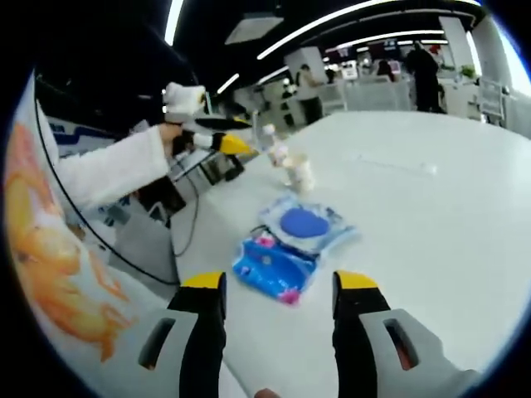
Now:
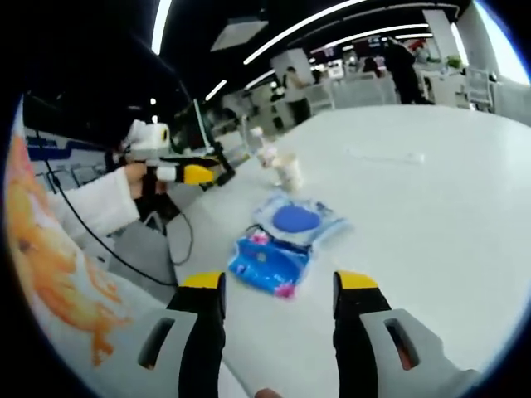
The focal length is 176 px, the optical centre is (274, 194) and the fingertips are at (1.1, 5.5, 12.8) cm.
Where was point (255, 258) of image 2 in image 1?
[260, 261]
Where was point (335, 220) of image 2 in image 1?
[345, 228]
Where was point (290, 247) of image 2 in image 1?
[297, 253]
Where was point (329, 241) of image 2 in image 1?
[337, 250]
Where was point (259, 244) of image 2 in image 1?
[265, 246]
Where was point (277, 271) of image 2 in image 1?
[282, 276]
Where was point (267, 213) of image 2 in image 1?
[275, 214]
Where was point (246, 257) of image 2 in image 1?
[251, 259]
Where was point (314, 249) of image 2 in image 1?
[321, 257]
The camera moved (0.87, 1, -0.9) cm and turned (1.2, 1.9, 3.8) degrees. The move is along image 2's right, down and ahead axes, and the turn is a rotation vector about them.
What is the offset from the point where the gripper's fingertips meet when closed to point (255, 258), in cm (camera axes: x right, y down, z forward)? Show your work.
Match in image 1: (260, 261)
Lens distortion: small
Corrected for the turn = (260, 261) rotated by (-1.2, -1.9, -3.8) degrees = (259, 266)
Parallax in y = 266 − 258 = 8 px, too small to triangulate
Estimated depth ≈ 28.7 cm
Right of the camera ≈ -3.3 cm
Down from the camera ≈ 10.9 cm
Offset = (right, down, depth) − fingertips = (-3.3, 10.9, 28.7) − (1.1, 5.5, 12.8) = (-4.4, 5.4, 15.9) cm
Between the fingers? no
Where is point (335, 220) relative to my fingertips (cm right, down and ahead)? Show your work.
Match in image 1: (345, 228)
Lens distortion: small
Corrected for the turn = (345, 228) rotated by (-1.2, -1.9, -3.8) degrees = (341, 227)
Parallax in y = 227 − 220 = 7 px, too small to triangulate
Estimated depth ≈ 29.3 cm
Right of the camera ≈ 10.7 cm
Down from the camera ≈ 4.4 cm
Offset = (right, down, depth) − fingertips = (10.7, 4.4, 29.3) − (1.1, 5.5, 12.8) = (9.6, -1.1, 16.5) cm
Between the fingers? no
